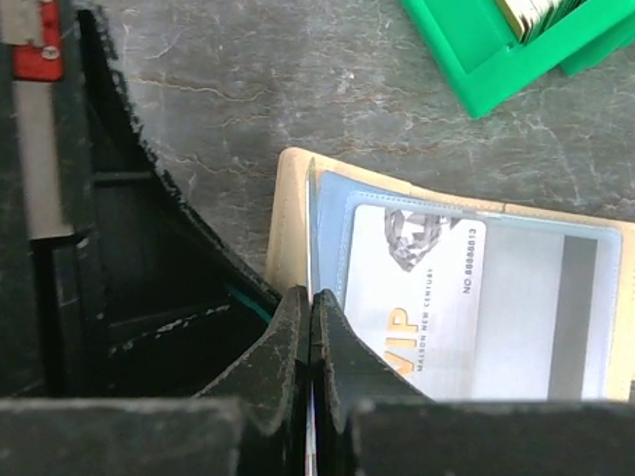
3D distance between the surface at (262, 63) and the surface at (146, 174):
0.123 m
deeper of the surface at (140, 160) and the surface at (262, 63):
The surface at (262, 63)
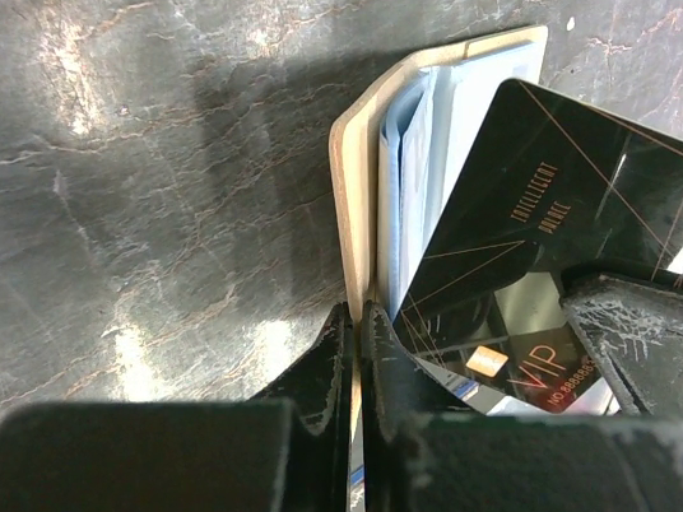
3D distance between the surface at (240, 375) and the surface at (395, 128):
0.098 m
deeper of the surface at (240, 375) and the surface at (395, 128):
The surface at (240, 375)
